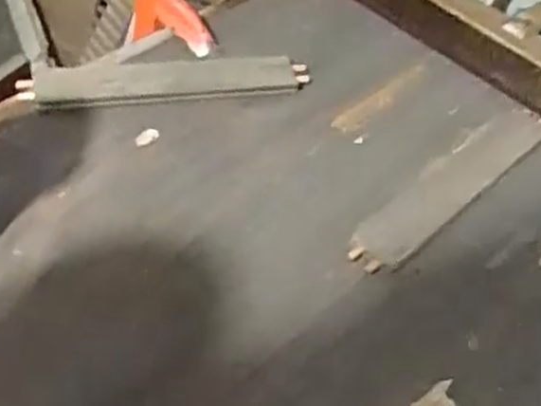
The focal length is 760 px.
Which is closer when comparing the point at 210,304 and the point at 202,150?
the point at 210,304

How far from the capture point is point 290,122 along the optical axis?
804mm

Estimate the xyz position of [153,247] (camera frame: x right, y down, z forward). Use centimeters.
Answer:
(-10.5, 3.9, 68.3)

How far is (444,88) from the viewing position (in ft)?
2.775

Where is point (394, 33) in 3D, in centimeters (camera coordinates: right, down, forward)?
(15.1, -20.5, 91.5)

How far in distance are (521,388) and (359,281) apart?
0.543ft

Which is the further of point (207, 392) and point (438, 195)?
point (438, 195)

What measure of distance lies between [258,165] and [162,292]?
166mm

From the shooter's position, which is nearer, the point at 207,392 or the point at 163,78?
the point at 207,392

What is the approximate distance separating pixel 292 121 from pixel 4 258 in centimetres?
31.8

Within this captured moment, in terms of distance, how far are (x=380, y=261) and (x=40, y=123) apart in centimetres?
37.6

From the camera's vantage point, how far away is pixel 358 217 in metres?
0.722

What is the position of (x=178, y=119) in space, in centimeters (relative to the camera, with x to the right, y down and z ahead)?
(-9.7, -8.8, 80.2)

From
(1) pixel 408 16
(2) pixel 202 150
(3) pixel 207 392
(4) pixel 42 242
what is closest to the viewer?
(3) pixel 207 392

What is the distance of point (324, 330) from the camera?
0.641m

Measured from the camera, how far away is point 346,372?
623 mm

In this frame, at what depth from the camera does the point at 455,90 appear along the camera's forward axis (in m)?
0.844

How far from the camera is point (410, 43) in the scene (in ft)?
2.936

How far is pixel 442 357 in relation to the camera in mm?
646

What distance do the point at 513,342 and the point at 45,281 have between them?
0.415 meters

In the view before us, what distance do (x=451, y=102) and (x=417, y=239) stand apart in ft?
0.629

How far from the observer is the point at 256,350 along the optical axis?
24.75 inches

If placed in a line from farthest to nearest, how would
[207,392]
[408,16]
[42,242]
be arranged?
1. [408,16]
2. [42,242]
3. [207,392]
